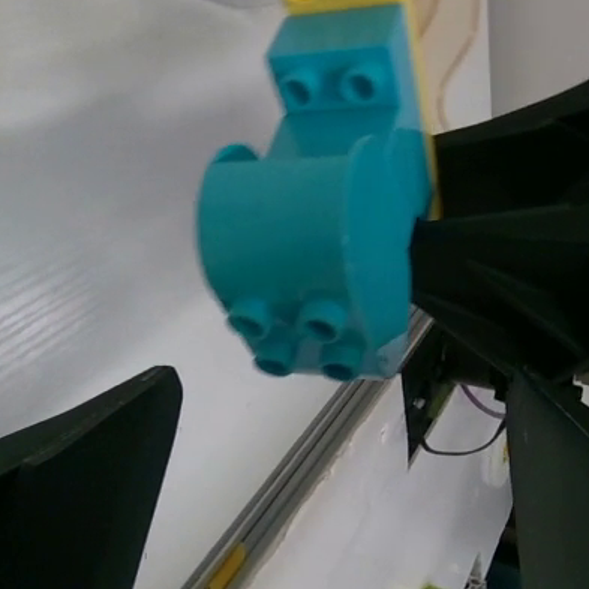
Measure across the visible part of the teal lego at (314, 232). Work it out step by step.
True size ≈ 8.8 cm
Endpoints: (314, 15), (314, 372)
Size in pixels = 372 - 15 = 357 px
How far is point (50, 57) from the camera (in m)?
0.221
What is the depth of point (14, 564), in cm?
7.9
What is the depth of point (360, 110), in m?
0.146
